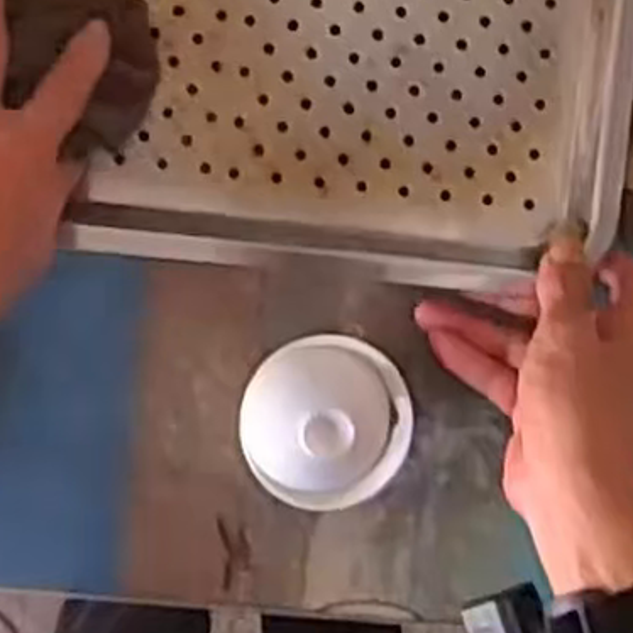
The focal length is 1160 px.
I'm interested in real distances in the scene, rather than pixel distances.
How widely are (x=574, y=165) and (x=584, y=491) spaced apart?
16.7 cm

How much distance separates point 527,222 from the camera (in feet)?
1.880

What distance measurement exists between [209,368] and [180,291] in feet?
0.137

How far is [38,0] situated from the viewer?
20.64 inches

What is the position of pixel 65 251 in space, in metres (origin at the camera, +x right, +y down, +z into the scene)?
(-0.126, -0.033, 0.580)

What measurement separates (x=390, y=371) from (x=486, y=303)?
61 mm

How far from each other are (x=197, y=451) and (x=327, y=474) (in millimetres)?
79

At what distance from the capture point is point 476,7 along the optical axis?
0.559 meters

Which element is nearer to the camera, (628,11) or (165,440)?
(628,11)

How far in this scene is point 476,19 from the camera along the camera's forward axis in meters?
0.559

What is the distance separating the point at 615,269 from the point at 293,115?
0.173 m

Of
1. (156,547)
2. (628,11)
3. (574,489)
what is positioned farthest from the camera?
(156,547)

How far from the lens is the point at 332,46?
55.5 cm

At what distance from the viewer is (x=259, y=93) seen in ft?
1.824

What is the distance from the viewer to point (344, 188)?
564 mm

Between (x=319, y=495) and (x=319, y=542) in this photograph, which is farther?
(x=319, y=542)

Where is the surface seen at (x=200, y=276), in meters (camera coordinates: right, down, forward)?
(-0.060, -0.021, 0.596)

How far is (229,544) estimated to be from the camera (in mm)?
609

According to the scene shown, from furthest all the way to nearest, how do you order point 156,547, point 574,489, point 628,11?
point 156,547
point 628,11
point 574,489

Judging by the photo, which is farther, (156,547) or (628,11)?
(156,547)

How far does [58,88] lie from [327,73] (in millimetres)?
132

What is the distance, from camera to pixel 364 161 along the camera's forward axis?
22.19 inches

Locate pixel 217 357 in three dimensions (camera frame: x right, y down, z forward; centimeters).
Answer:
(-5.1, 2.1, 59.8)
